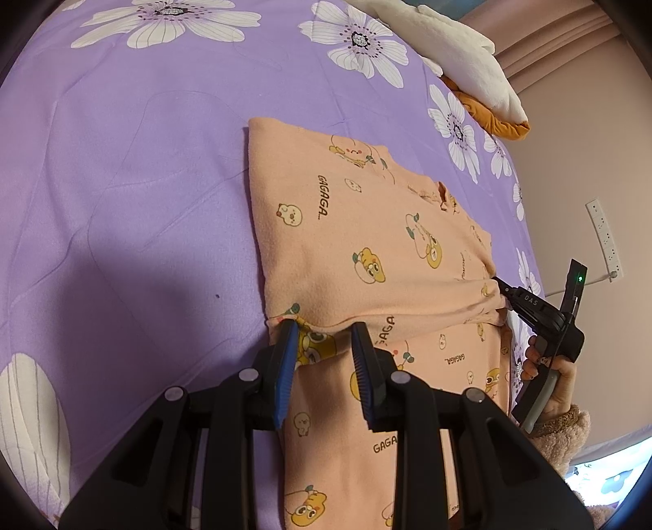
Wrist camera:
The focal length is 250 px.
Is the spot at (208, 250) farther from the camera than the spot at (404, 201)?

No.

Is the spot at (395, 85) further back in the scene than the spot at (378, 245)?

Yes.

Which of the spot at (403, 111) and the spot at (184, 317) is at the front, depth-wise? Tell me briefly.

The spot at (184, 317), by the look of it.

